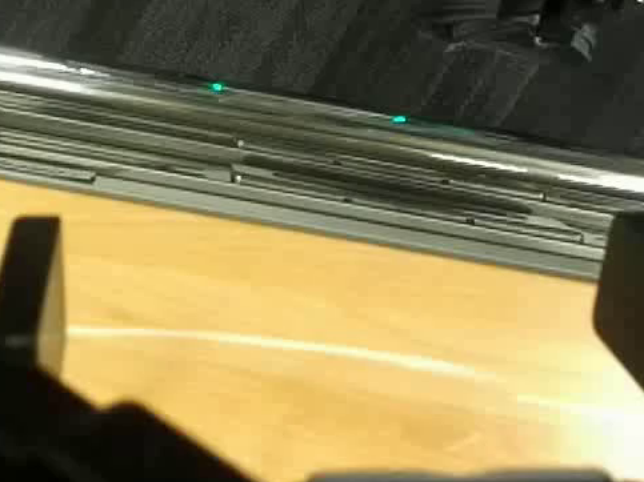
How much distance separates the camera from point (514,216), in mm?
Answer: approximately 523 mm
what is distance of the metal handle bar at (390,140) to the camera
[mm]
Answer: approximately 507 mm
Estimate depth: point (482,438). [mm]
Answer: approximately 515 mm
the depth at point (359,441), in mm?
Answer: approximately 509 mm
